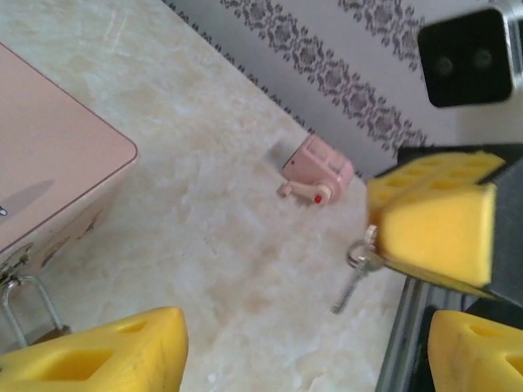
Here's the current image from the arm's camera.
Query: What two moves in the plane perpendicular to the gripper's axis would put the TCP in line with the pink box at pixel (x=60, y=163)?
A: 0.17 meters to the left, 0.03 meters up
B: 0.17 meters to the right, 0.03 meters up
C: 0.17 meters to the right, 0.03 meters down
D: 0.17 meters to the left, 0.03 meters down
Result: D
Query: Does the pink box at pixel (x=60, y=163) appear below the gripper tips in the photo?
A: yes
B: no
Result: B
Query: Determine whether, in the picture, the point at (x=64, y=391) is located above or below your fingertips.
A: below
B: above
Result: A
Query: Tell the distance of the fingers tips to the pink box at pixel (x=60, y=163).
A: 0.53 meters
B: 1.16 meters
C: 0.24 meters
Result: C
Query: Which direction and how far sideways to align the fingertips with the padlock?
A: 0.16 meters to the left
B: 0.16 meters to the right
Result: A
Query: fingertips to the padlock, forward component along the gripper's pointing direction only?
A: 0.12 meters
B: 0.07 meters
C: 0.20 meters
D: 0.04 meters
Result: A
